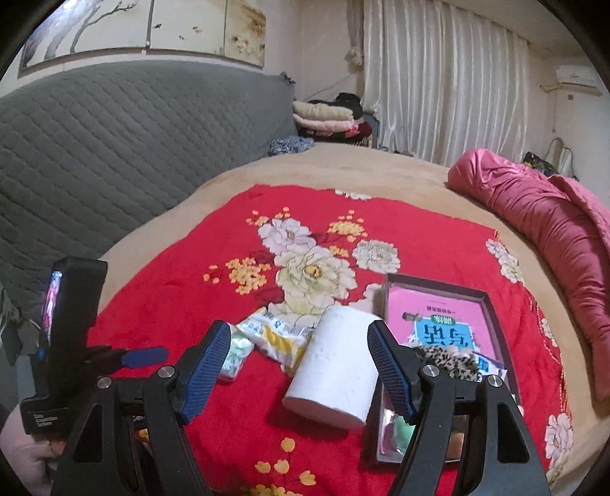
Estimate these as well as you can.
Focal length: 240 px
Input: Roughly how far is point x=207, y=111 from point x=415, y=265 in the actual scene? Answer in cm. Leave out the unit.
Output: 98.4
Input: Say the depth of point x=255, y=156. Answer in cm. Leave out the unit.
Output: 122.8
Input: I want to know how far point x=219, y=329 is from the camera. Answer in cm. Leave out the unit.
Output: 10.5
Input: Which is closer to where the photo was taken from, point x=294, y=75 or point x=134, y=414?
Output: point x=134, y=414
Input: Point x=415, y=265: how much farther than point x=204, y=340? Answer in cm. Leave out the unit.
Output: 37.6
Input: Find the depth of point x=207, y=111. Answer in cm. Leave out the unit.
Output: 80.4
